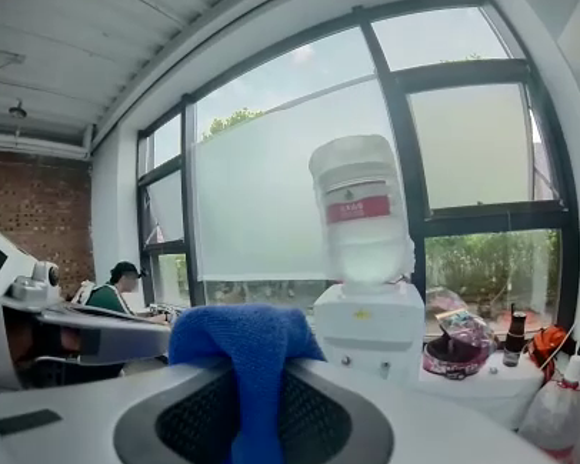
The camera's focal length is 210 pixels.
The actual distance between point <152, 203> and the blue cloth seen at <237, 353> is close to 2684 mm.
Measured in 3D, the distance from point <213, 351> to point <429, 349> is 1155 mm.
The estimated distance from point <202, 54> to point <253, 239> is 1566 mm.
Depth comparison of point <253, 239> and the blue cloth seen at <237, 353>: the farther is point <253, 239>.
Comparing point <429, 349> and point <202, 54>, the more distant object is point <202, 54>.
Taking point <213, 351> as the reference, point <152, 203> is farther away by 2129 mm.
